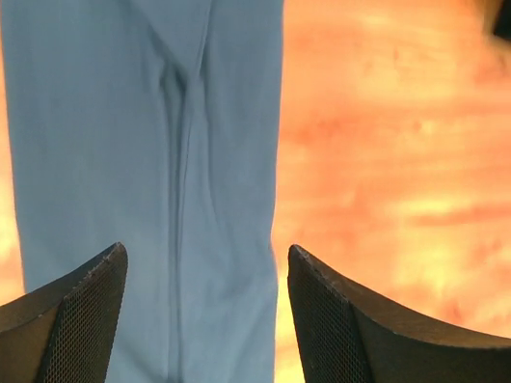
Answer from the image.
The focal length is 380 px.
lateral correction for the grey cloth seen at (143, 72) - left
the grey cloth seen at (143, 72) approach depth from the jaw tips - 19.8 cm
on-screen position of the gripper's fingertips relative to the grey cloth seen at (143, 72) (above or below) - below
